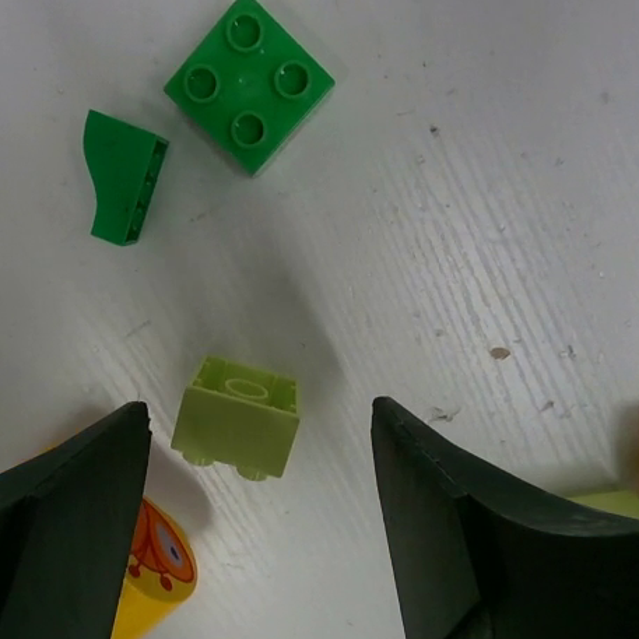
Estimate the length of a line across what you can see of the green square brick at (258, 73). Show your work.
Actual size ≈ 3.1 cm
Endpoints: (205, 130), (293, 38)
Size in pixels = √((293 − 205)² + (130 − 38)²) = 127 px
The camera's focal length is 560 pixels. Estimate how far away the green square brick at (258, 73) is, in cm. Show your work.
Depth = focal length × actual size ÷ size in pixels = 560 × 3.1 ÷ 127 = 13.7 cm
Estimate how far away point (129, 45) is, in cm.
15.3
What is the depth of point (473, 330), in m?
0.171
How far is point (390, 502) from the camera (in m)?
0.124
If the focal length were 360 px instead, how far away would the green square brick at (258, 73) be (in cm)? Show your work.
Depth = focal length × actual size ÷ size in pixels = 360 × 3.1 ÷ 127 = 8.8 cm
